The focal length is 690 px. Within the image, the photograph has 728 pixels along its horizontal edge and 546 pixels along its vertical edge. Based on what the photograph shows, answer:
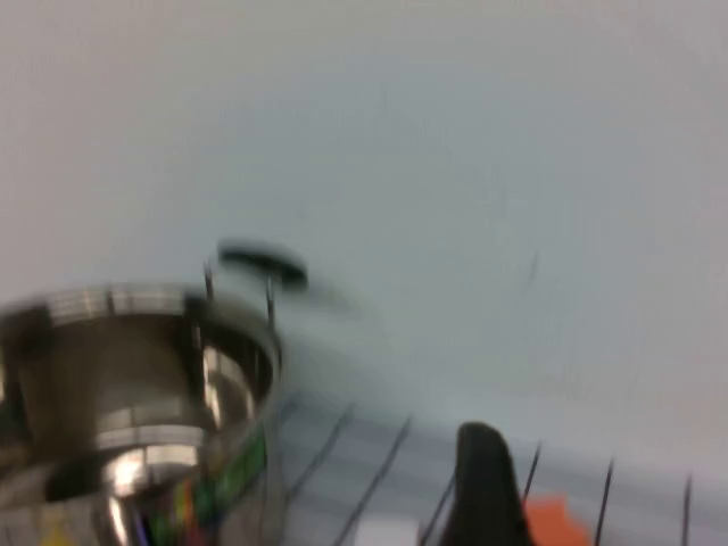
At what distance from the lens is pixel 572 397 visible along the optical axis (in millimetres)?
487

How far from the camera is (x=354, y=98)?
0.454 meters

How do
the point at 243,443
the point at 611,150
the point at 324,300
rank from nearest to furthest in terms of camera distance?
the point at 243,443, the point at 611,150, the point at 324,300

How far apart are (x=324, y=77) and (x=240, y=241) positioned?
0.151 metres

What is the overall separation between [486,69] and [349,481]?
291 millimetres

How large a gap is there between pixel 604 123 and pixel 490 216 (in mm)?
89

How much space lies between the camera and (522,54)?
403 millimetres

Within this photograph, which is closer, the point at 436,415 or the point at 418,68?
the point at 418,68

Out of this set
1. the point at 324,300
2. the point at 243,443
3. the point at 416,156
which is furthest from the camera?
the point at 324,300

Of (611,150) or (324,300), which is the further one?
(324,300)

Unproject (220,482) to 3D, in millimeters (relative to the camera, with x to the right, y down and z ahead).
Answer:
(-70, 96, 341)

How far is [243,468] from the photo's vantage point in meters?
0.356

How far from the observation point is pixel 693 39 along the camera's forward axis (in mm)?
367

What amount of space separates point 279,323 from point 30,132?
0.859ft

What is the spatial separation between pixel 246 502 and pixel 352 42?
0.933 feet

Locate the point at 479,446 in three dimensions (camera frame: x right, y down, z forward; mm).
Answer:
(18, 24, 104)

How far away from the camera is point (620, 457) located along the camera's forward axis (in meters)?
0.495

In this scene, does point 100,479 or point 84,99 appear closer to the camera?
point 100,479

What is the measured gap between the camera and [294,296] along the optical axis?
542mm

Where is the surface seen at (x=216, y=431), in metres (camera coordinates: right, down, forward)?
(-0.105, 0.105, 0.503)

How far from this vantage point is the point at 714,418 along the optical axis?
0.455 m

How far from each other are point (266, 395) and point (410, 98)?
20.8 centimetres

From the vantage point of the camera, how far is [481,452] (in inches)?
4.03
